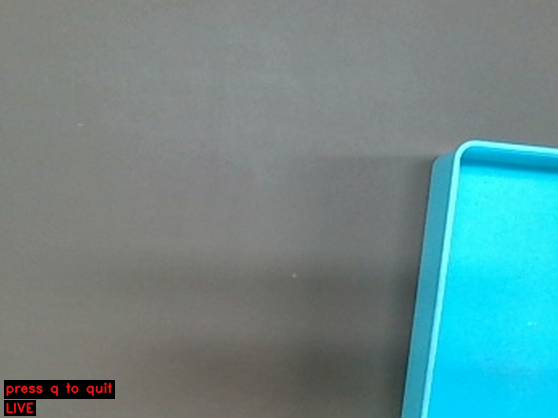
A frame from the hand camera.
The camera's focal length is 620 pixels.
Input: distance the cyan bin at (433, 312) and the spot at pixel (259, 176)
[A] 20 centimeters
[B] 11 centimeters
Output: [A]
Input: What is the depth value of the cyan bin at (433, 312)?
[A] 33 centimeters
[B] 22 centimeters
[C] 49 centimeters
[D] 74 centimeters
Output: [C]
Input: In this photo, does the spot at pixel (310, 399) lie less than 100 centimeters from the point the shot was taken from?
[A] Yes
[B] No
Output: [A]
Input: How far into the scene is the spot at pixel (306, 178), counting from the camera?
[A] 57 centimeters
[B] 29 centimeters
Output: [A]
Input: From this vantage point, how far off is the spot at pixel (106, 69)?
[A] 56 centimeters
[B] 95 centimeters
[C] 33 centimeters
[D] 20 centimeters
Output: [A]
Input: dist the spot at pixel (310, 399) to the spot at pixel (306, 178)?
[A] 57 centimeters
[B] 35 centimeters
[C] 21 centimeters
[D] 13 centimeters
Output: [C]
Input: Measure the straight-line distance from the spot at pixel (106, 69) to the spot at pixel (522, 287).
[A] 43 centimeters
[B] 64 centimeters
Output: [A]
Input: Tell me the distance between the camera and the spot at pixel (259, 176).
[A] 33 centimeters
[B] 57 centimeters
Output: [B]
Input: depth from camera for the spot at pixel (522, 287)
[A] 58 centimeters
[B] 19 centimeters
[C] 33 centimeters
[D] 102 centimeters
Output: [A]
